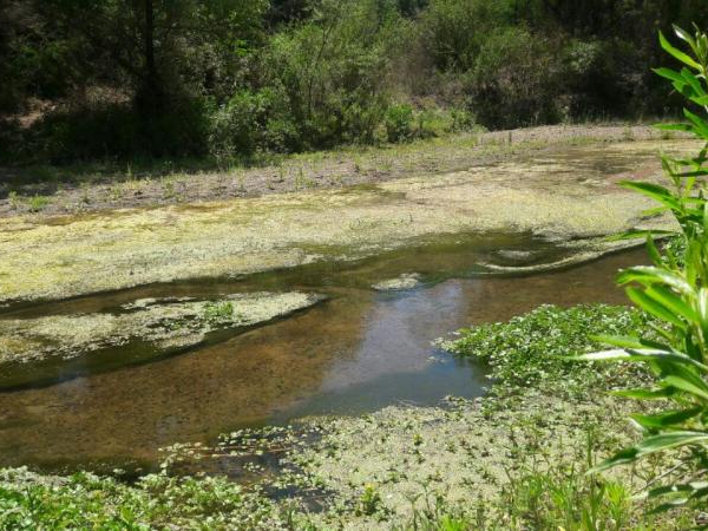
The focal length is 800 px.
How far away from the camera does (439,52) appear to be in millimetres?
22981

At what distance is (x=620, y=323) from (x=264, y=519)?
291 centimetres

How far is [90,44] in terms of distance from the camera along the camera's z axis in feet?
47.7

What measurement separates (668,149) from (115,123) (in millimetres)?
9791

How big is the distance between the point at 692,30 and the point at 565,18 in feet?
11.8

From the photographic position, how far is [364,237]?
28.5 ft

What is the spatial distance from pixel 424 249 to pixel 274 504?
197 inches

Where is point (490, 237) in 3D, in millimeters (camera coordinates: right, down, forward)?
(1479, -301, 8697)

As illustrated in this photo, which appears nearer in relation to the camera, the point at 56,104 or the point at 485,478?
the point at 485,478

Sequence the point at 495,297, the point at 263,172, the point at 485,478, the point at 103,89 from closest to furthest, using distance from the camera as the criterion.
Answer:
the point at 485,478 < the point at 495,297 < the point at 263,172 < the point at 103,89

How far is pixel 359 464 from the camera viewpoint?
3884 millimetres

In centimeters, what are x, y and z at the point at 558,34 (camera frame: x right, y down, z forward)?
(563, -634, 2205)

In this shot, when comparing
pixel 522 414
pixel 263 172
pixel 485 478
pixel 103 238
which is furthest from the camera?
pixel 263 172

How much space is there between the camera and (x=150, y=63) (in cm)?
1422

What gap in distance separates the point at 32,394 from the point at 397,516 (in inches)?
107

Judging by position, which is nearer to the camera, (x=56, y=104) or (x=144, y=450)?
(x=144, y=450)

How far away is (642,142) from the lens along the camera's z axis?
15.4m

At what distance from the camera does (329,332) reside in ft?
19.4

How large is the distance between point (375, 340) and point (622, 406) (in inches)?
76.5

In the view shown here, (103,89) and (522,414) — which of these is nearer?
(522,414)

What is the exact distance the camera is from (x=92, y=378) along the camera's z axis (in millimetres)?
5199

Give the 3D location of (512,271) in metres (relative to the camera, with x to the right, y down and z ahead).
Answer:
(1.46, 0.06, 7.37)

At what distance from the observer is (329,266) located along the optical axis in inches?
303
